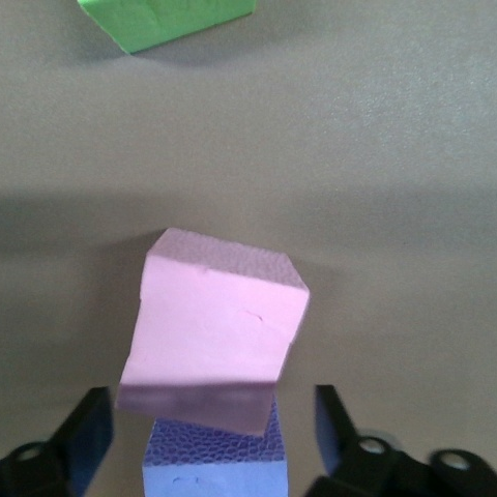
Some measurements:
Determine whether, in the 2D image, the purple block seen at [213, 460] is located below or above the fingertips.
below
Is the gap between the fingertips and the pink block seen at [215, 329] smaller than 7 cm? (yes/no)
yes
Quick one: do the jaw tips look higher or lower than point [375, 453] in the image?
higher
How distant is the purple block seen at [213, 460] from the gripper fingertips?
0.028 m
